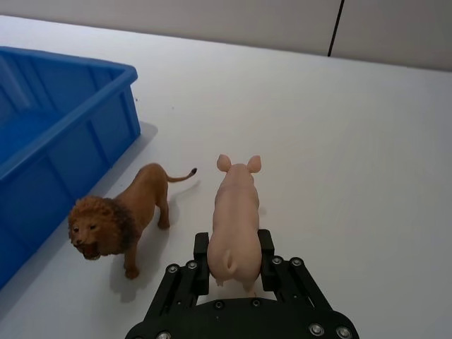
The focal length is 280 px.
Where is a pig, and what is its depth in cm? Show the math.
Position in the image: (234, 254)
Opposite edges: (212, 225), (258, 226)
Size in the image = √((258 - 212)² + (226 - 225)²) = 46 px
Actual size ≈ 2.6 cm
Depth = focal length × actual size / size in the image = 280 × 2.6 / 46 = 15.8 cm
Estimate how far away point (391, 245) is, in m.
0.206
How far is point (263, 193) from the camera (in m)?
0.245
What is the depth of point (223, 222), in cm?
15.8
